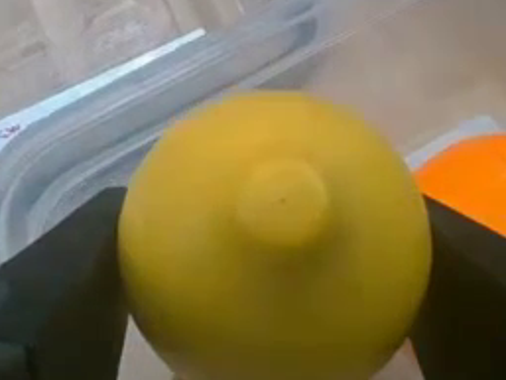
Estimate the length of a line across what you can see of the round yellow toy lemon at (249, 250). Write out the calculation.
True size ≈ 4.2 cm
Endpoints: (121, 250), (430, 250)
Size in pixels = 430 - 121 = 309 px
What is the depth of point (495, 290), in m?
0.07
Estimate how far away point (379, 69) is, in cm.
21.7
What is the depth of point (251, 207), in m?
0.08
